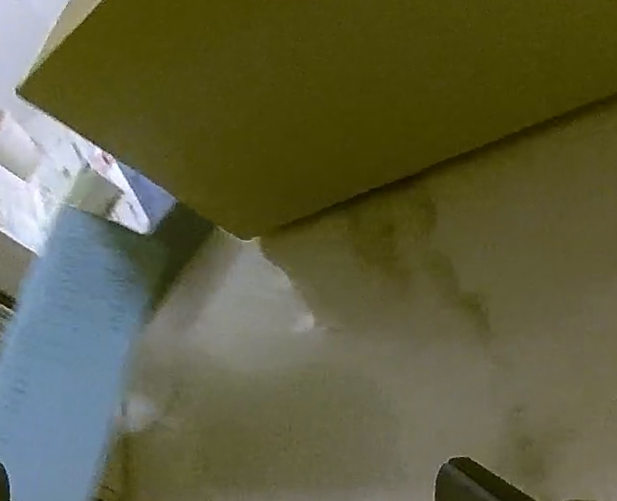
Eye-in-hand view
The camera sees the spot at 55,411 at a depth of 8 in.
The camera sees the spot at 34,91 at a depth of 9 in.
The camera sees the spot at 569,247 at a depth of 7 in.
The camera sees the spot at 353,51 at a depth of 8 in.
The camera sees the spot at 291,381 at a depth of 9 in.
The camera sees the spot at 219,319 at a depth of 11 in.
